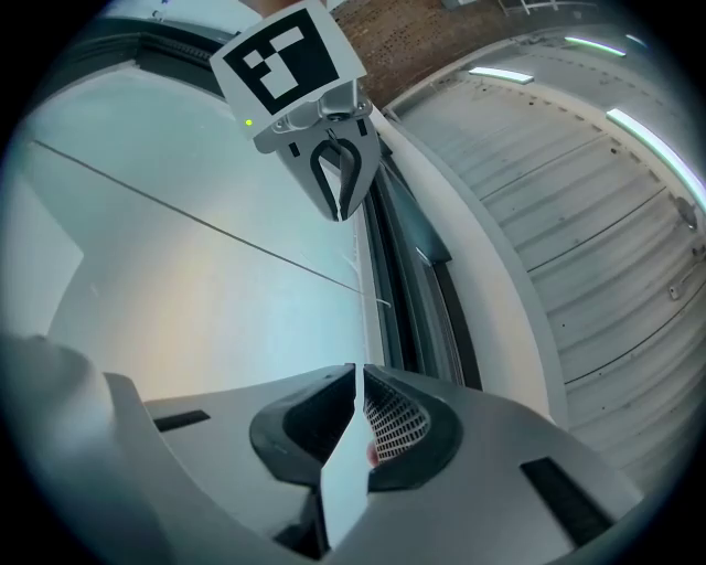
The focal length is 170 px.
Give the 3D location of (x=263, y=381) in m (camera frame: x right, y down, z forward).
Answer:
(-0.087, 0.092, 0.132)

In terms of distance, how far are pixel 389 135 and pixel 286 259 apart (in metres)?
2.859

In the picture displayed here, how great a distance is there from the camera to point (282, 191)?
24.4cm

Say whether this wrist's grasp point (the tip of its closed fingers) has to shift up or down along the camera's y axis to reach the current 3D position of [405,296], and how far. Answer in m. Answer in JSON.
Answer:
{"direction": "up", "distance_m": 0.037}

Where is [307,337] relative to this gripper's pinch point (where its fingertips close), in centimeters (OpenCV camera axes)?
(-5.1, 1.0, 8.1)

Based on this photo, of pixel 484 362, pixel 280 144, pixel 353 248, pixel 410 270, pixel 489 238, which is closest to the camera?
pixel 280 144

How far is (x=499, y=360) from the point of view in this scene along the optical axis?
592 mm

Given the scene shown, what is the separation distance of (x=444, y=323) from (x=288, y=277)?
0.757 meters

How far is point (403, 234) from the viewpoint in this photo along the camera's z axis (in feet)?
0.852

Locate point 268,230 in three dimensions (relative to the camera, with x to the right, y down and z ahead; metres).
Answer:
(-0.116, -0.071, 0.200)

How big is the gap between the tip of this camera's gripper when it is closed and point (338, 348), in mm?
113

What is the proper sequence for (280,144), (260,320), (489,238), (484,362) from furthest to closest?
(489,238)
(484,362)
(260,320)
(280,144)

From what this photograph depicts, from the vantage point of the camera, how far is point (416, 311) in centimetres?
19.7

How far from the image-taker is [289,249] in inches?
8.51

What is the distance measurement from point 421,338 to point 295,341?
0.473 feet

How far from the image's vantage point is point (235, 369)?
0.119 meters

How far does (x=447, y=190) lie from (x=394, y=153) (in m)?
1.103

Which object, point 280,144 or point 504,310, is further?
point 504,310

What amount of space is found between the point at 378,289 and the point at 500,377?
83.3cm

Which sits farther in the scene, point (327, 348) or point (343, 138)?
point (327, 348)

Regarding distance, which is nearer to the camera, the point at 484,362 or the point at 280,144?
the point at 280,144

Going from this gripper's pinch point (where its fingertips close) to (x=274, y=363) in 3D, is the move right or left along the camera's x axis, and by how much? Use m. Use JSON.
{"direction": "left", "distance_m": 0.075}

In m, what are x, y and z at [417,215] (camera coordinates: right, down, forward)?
(0.248, -0.276, 0.625)

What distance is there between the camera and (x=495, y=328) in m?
0.651

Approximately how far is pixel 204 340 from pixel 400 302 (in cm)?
21.3

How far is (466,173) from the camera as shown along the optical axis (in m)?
1.263

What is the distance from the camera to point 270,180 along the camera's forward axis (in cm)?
23.1
